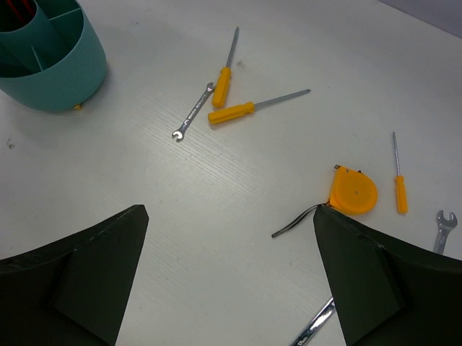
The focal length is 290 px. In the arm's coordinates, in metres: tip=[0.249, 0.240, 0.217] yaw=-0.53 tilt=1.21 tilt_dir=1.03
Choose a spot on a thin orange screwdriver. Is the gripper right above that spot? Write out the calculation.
Thin orange screwdriver: pixel (221, 115)
Where the gripper would land: (228, 249)
Offset right in the picture ≈ -0.009 m
Offset up in the picture ≈ 0.180 m
Picture right, in the arm's axes = (cos(yaw), sin(yaw)) = (cos(-0.53), sin(-0.53)) = (0.863, -0.506)
Picture up, in the arm's axes = (-sin(yaw), cos(yaw)) = (0.506, 0.863)
Move = offset right × picture right + offset up × picture up = -0.009 × (0.863, -0.506) + 0.180 × (0.506, 0.863) = (0.083, 0.160) m
Target = tip + move = (0.249, 0.240) + (0.083, 0.160) = (0.332, 0.400) m
Length of the move = √(0.083² + 0.160²) = 0.180 m
Lined up (within 0.02 m)? 0.180 ≥ 0.02, so no
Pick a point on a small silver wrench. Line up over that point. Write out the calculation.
Small silver wrench: pixel (178, 135)
Where the gripper would land: (228, 249)
Offset right in the picture ≈ -0.070 m
Offset up in the picture ≈ 0.156 m
Picture right, in the arm's axes = (cos(yaw), sin(yaw)) = (cos(-0.53), sin(-0.53)) = (0.863, -0.506)
Picture up, in the arm's axes = (-sin(yaw), cos(yaw)) = (0.506, 0.863)
Move = offset right × picture right + offset up × picture up = -0.070 × (0.863, -0.506) + 0.156 × (0.506, 0.863) = (0.019, 0.170) m
Target = tip + move = (0.249, 0.240) + (0.019, 0.170) = (0.268, 0.410) m
Length of the move = √(0.019² + 0.170²) = 0.171 m
Already lined up (within 0.02 m)? 0.171 ≥ 0.02, so no
